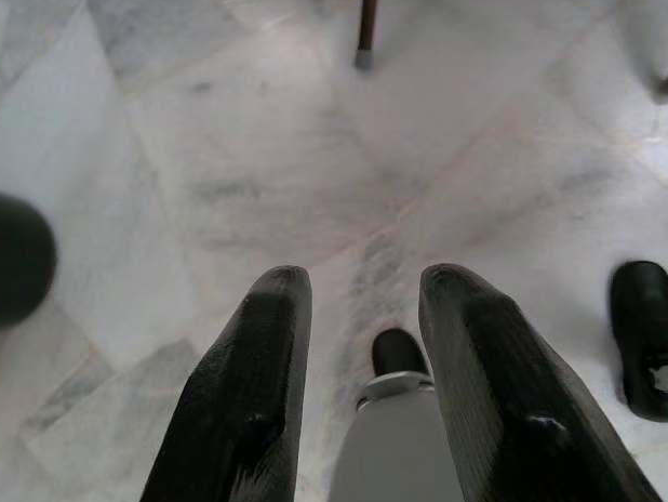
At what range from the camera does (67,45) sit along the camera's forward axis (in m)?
0.774

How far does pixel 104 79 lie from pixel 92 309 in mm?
395

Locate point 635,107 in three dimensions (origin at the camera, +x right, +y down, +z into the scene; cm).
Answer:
(40.7, -19.4, 58.9)

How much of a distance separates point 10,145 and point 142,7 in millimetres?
353

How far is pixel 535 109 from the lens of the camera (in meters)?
0.608

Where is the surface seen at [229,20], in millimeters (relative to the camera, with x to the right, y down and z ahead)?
(-169, -372, 699)

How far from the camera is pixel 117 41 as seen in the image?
0.746 meters

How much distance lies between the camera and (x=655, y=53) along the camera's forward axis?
1.933ft

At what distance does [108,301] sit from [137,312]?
0.059 meters

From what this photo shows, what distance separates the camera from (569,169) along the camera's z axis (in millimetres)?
597

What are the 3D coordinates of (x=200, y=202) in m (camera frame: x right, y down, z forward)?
(-0.211, -0.075, 0.688)

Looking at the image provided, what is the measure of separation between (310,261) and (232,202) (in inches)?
6.08

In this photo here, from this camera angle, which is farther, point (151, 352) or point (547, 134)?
point (151, 352)

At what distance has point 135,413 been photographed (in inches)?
27.22

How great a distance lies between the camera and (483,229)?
0.609m

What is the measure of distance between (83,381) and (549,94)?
842 millimetres

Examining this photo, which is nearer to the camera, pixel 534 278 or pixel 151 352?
pixel 534 278

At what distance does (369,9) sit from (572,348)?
53.3 cm

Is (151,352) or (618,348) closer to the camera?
(618,348)

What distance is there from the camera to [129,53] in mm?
737

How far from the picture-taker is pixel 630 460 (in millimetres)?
63
